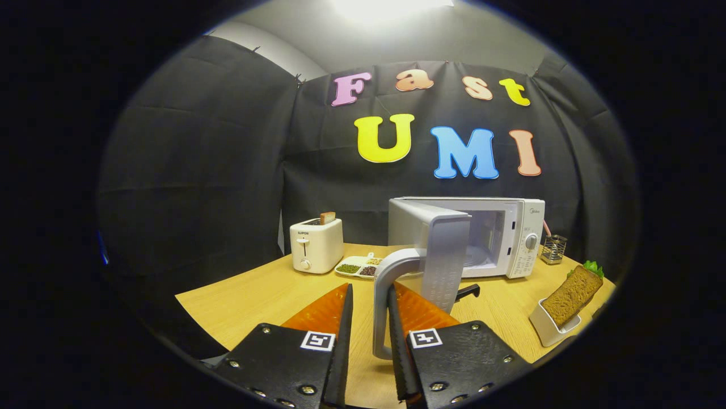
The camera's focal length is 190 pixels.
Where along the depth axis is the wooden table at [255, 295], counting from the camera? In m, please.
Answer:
Roughly 0.338 m from the viewpoint.
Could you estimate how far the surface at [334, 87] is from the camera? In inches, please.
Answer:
Somewhere near 37.5 in.
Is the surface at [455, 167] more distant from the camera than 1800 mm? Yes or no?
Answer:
No
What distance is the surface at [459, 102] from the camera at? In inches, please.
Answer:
29.6 in.
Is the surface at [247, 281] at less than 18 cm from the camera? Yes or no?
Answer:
No
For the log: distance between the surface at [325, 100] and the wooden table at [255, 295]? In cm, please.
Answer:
They're about 121.6 cm apart.
